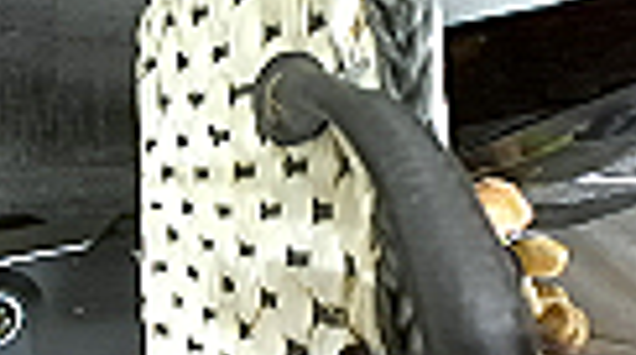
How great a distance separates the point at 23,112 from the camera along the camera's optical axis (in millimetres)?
696

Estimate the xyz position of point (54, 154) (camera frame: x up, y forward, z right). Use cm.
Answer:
(3.7, 72.3, -41.5)

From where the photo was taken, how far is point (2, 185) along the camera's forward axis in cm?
68.1

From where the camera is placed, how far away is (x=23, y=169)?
0.698 metres

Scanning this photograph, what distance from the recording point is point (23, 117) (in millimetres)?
696

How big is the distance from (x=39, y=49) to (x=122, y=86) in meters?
0.134

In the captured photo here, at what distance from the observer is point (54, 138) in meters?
0.723

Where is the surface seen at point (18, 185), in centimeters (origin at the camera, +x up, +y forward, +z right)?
(-1.2, 69.3, -45.3)

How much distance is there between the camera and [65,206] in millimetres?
734

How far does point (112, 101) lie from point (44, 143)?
12.5 centimetres

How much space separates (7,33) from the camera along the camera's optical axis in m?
0.681

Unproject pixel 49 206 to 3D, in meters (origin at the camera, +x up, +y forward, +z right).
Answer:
(-0.045, 0.721, -0.420)

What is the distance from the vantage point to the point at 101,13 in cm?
76.4

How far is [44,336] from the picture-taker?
47.0cm
